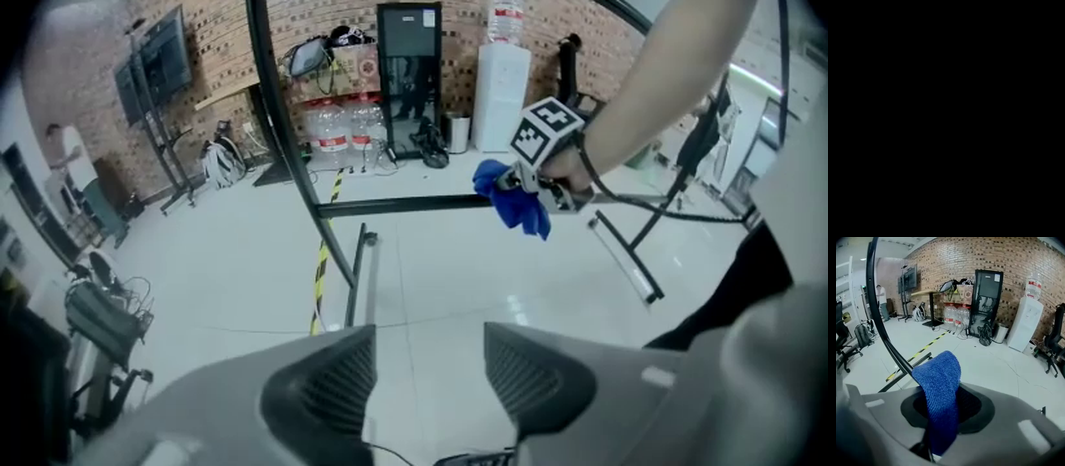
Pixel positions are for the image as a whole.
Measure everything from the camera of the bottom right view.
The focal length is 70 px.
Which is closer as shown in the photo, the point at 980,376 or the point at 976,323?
the point at 980,376

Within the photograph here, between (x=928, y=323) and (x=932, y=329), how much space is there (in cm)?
31.1

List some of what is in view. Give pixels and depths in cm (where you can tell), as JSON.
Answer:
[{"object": "blue cloth", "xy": [940, 375], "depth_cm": 8.3}, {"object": "white water dispenser", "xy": [1024, 324]}]

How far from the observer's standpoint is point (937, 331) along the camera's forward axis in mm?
1226

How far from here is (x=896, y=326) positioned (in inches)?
59.28

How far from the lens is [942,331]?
3.987ft

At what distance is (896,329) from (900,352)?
101.7 cm

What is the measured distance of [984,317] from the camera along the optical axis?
34.28 inches

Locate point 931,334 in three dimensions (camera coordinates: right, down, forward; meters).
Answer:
(-0.330, -0.285, 1.115)

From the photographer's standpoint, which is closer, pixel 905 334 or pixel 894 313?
pixel 905 334

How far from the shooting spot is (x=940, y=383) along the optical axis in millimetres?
79

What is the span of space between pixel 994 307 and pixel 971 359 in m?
0.766

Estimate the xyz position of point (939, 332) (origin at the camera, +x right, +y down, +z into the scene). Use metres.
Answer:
(-0.207, -0.353, 1.201)

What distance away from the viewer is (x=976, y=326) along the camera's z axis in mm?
1001

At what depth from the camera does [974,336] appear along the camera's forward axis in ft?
3.650

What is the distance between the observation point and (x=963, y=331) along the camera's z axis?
3.619 ft

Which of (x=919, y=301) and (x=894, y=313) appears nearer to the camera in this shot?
(x=919, y=301)

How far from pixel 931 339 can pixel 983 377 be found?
33.16 inches
